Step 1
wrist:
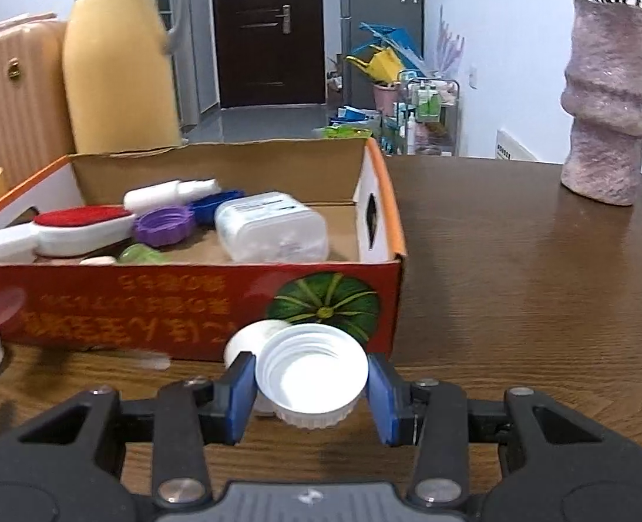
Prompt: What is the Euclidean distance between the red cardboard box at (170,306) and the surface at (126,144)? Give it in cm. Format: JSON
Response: {"estimate_cm": 33.0}

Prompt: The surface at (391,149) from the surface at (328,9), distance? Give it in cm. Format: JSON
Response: {"estimate_cm": 250.1}

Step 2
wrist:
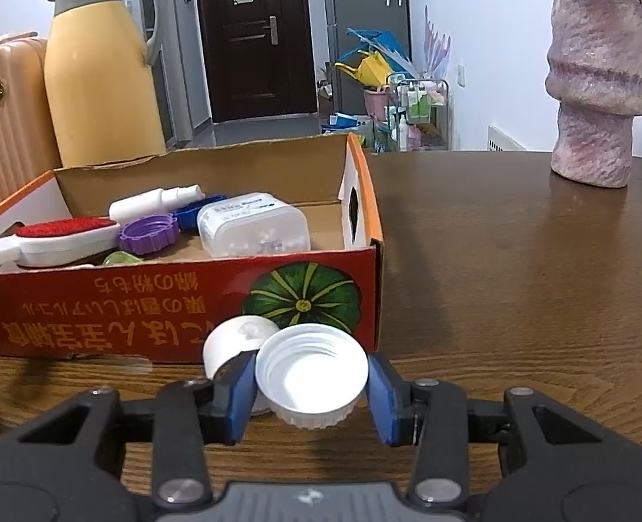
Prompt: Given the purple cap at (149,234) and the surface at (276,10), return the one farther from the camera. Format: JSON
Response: {"estimate": "surface at (276,10)"}

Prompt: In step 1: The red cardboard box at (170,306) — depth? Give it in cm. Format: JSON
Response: {"estimate_cm": 22.1}

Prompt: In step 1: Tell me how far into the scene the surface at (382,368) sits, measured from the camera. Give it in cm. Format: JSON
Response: {"estimate_cm": 12.2}

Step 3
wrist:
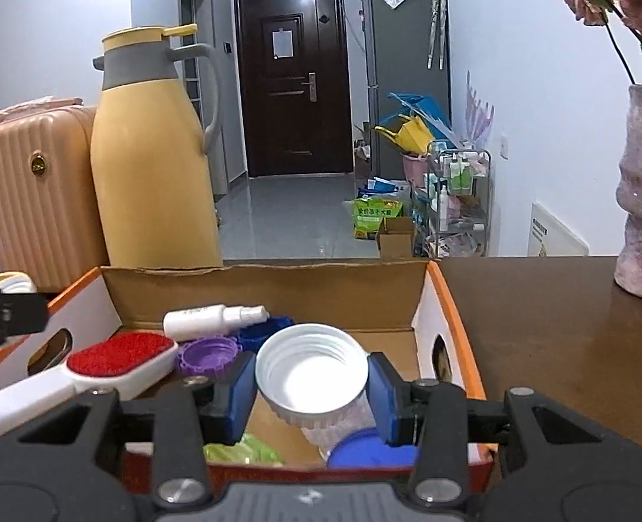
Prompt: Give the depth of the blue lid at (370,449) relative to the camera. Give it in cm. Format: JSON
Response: {"estimate_cm": 23.0}

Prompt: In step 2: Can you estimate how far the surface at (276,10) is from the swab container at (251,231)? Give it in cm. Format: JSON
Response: {"estimate_cm": 443.6}

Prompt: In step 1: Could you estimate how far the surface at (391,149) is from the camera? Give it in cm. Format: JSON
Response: {"estimate_cm": 230.4}

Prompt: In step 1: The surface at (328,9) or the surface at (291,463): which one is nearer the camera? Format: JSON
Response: {"estimate": "surface at (291,463)"}

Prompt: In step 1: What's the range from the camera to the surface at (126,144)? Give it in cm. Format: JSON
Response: {"estimate_cm": 46.7}

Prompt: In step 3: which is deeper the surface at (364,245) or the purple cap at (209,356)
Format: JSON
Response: {"estimate": "surface at (364,245)"}

